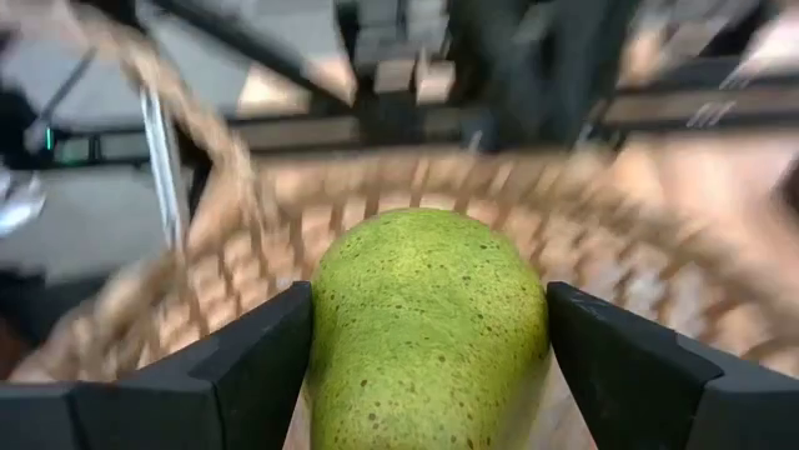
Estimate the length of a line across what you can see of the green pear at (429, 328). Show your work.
Real size ≈ 5.6 cm
Endpoints: (313, 328), (547, 328)
Size in the image = 547 - 313 = 234 px
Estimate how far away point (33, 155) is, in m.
0.483
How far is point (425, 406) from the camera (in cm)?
7.6
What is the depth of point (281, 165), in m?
0.460
